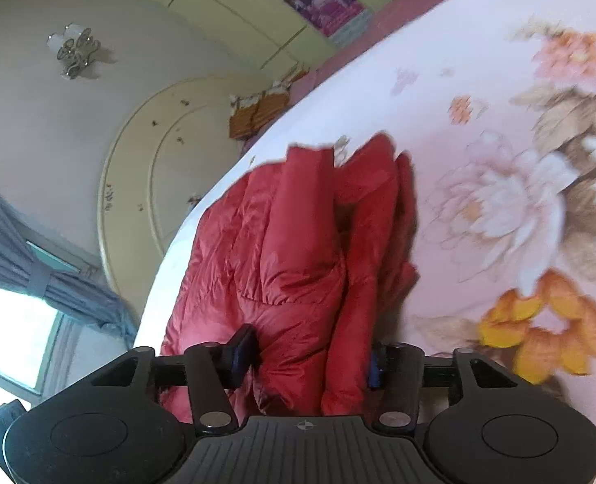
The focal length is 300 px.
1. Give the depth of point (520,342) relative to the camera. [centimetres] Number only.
9.8
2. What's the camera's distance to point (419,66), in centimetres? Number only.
25.7
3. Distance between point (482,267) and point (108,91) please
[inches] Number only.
64.3
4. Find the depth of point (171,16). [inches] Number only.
64.8
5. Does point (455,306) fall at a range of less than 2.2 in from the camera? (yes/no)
no
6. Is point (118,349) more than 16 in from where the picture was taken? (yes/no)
yes
